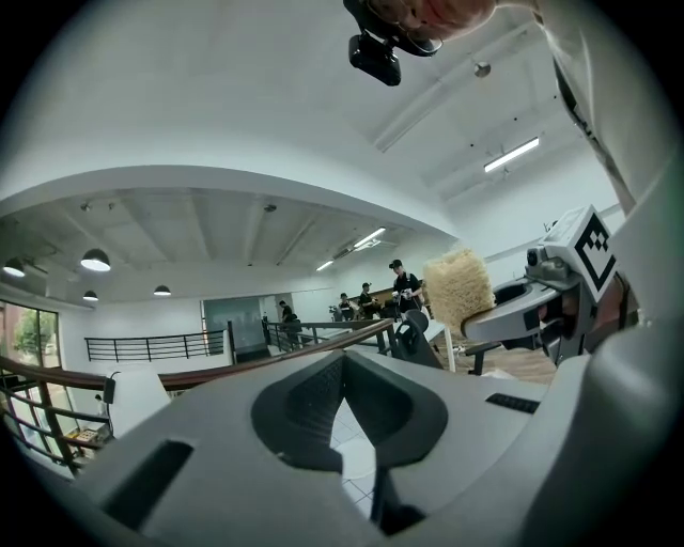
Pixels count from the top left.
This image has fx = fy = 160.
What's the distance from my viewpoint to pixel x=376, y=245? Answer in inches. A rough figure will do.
That's 193 in.
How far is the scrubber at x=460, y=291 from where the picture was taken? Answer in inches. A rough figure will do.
6 in or so.
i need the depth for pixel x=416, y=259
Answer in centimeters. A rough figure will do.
It's roughly 436 cm from the lens.
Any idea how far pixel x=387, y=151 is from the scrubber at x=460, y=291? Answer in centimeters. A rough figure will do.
Roughly 293 cm in a straight line.
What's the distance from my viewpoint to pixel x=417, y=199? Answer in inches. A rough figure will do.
Around 94 in.
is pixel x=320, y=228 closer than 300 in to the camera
yes
